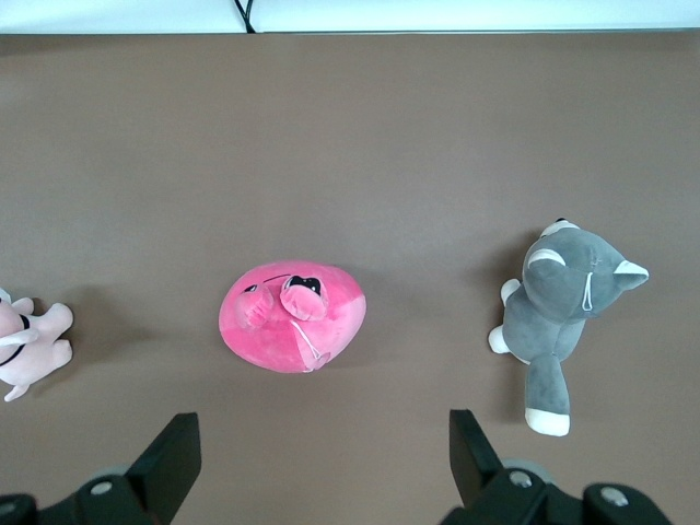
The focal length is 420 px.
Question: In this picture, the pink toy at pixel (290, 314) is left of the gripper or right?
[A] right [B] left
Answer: [B]

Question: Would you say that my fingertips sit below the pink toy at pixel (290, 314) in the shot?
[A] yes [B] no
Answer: [A]

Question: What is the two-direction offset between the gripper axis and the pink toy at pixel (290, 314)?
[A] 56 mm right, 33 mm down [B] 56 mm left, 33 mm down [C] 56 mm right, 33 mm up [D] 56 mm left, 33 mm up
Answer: [B]

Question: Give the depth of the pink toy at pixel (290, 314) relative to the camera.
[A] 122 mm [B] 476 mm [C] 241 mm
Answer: [B]

